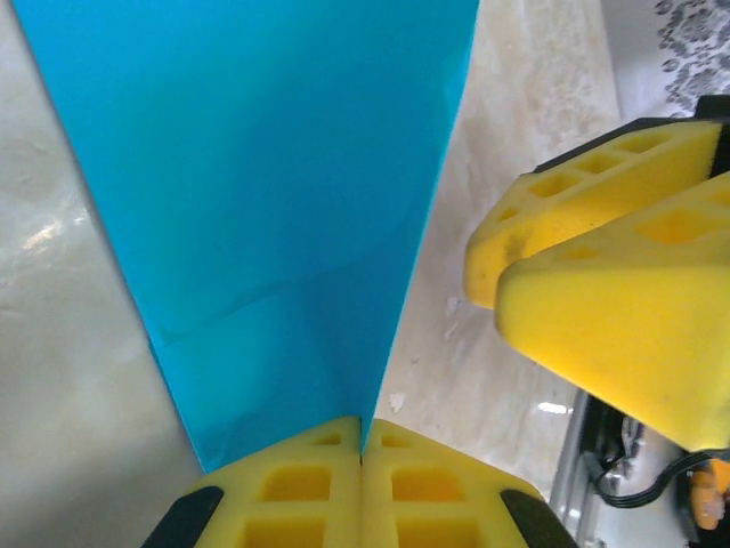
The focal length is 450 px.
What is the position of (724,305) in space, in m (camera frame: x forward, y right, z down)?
(0.062, 0.051, 0.004)

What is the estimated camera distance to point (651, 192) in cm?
10.2

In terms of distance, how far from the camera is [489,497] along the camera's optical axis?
0.062m

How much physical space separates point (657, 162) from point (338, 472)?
3.73 inches

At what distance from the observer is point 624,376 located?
0.241 feet

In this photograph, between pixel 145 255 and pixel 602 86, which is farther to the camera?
pixel 602 86

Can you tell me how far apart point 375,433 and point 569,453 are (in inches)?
9.48

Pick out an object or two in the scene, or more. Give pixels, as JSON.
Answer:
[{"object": "paper", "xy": [275, 171]}]

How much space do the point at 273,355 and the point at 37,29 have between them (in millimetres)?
70

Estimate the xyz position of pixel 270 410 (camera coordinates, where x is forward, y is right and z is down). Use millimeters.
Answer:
(95, -18, 28)

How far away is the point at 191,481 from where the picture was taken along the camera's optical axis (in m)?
0.088

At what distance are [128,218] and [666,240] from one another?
9.5 cm

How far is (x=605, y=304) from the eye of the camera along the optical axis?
0.235ft

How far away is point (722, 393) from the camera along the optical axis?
66 mm

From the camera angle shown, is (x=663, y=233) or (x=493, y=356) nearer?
(x=663, y=233)

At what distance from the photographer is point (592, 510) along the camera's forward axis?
29.7 centimetres

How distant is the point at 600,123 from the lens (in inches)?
15.56

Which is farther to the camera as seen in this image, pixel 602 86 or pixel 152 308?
pixel 602 86
